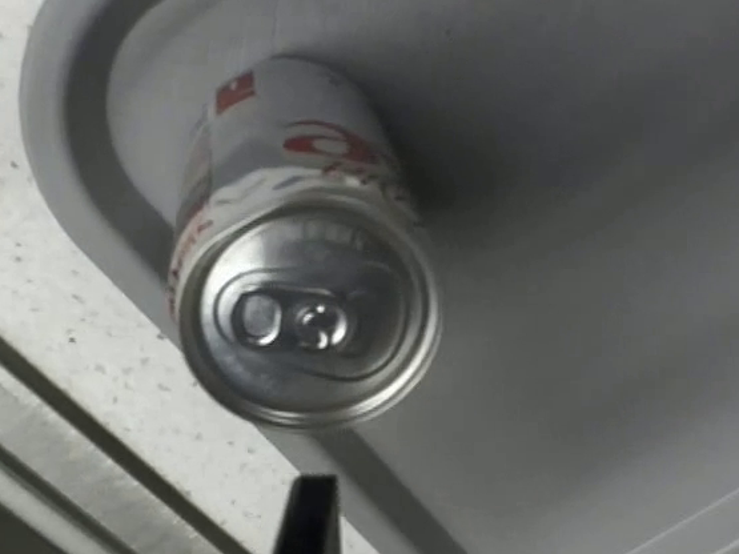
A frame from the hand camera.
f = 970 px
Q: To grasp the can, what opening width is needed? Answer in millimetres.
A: 50
